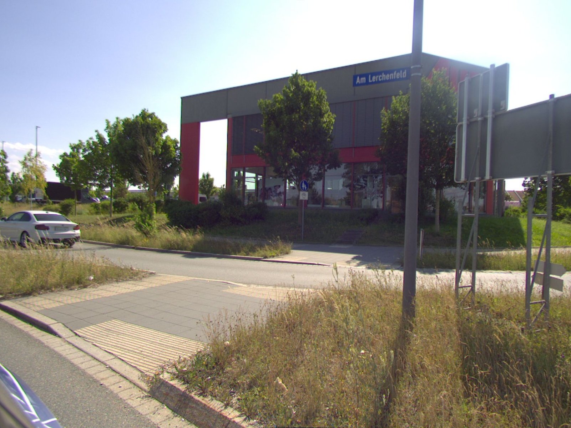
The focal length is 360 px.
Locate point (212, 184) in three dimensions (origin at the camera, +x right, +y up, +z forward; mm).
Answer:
(-11672, 4577, 57560)

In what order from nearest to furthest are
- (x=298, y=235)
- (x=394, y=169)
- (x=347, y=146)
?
(x=394, y=169), (x=298, y=235), (x=347, y=146)

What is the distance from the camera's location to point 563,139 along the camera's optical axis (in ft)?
13.1

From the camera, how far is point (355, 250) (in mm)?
14964

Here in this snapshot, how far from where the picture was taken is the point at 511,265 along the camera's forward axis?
1074 cm

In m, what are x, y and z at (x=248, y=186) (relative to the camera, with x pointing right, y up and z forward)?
(-4.04, 2.94, 39.19)

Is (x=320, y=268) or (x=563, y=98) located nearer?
(x=563, y=98)

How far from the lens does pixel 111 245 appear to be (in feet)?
53.7

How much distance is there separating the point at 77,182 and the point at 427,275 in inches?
1325

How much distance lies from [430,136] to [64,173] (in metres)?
30.3

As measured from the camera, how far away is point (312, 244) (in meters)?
17.7

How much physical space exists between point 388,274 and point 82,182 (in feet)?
91.9

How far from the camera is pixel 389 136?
57.6 ft

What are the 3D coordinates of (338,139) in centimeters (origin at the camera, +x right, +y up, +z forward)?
(404, 548, 2688)

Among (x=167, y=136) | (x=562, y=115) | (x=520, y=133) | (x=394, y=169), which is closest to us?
(x=562, y=115)

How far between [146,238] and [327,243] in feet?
28.6

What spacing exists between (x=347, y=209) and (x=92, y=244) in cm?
1715

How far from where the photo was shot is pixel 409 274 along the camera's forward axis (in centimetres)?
972

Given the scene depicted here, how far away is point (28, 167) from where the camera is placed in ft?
124

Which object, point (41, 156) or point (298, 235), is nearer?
point (298, 235)

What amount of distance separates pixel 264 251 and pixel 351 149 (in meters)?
15.7

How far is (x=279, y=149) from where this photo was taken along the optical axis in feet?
67.1

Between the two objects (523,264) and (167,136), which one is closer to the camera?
(523,264)
